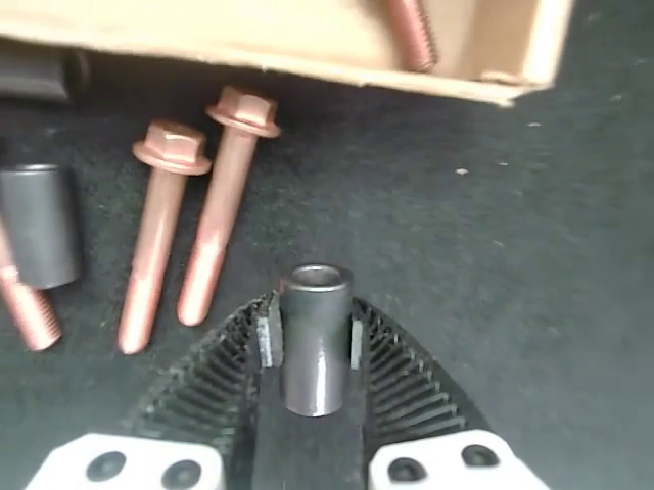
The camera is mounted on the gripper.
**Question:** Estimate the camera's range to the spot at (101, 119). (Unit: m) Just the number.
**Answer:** 0.150

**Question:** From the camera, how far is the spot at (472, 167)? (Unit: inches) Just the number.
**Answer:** 5.9

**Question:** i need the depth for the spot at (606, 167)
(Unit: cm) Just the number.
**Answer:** 14.8

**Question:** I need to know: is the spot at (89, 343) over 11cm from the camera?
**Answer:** Yep.

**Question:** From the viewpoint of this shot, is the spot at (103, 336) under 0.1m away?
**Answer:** Nope.

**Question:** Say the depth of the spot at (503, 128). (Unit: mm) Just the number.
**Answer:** 146

